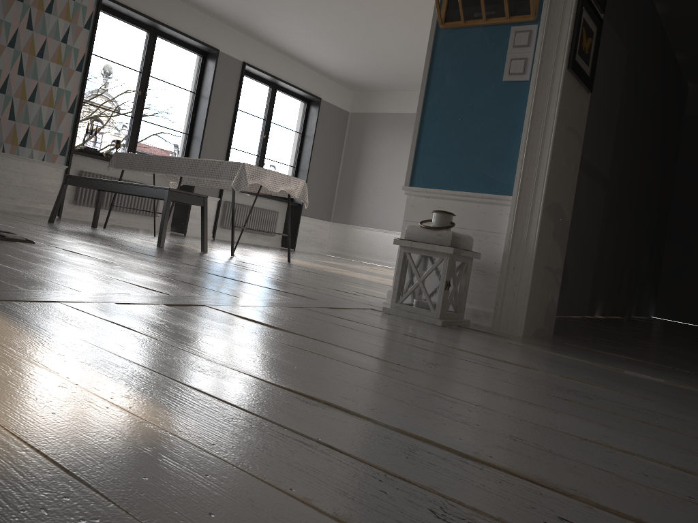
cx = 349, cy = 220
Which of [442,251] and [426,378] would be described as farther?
[442,251]

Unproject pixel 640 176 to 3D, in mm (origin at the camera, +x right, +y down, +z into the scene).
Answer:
(2934, -446, 6072)

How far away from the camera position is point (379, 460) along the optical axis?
77 centimetres

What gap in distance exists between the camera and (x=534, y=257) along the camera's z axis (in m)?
2.57

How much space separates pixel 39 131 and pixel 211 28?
9.20 feet

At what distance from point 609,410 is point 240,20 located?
7.76m

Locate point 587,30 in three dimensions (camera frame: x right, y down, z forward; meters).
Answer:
(1.09, -0.86, 2.75)

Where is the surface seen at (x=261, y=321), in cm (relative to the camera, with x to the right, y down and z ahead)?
(-26, 30, 177)

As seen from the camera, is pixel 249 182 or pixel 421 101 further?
pixel 249 182

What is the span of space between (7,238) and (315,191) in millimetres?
7598

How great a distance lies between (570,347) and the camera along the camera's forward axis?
2.49 metres

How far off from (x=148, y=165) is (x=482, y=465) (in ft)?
17.7

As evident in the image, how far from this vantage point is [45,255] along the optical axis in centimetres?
255

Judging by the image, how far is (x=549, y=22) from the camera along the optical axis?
2.65 m

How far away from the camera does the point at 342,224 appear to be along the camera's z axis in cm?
1069

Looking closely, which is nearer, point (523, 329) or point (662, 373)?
point (662, 373)

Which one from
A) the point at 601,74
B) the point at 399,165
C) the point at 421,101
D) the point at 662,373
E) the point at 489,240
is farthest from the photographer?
the point at 399,165

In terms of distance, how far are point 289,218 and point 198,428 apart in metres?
4.85

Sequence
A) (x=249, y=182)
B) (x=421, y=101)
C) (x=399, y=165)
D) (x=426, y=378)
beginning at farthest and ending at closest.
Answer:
(x=399, y=165) → (x=249, y=182) → (x=421, y=101) → (x=426, y=378)

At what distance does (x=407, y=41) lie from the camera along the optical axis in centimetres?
786

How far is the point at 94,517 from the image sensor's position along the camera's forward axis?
0.52m

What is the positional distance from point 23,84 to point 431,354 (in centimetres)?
624

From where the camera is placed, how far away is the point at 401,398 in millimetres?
1129
